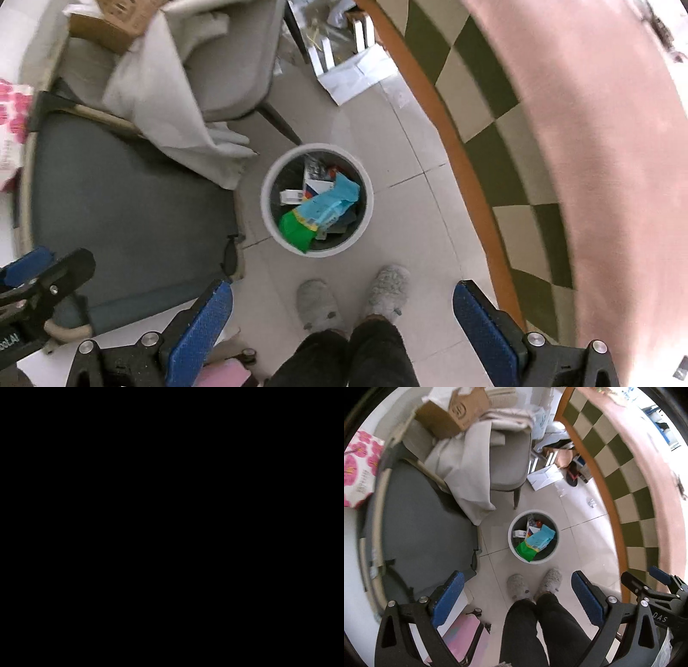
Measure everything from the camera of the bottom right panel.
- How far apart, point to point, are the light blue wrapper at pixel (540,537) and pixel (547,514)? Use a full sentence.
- Going straight from the light blue wrapper at pixel (540,537) to pixel (547,514) covers 4.4 in.
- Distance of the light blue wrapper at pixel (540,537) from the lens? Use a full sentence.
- Judging by eye, the light blue wrapper at pixel (540,537) is 24.1 in from the camera.
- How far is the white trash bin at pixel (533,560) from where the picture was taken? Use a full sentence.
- Seen from the camera, the white trash bin at pixel (533,560) lies at a depth of 24.1 in.
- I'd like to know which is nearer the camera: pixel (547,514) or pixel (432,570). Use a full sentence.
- Comparing pixel (547,514) with pixel (432,570), the nearer to the camera is pixel (432,570).
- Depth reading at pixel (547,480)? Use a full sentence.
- The camera is separated from pixel (547,480) by 34.6 in.
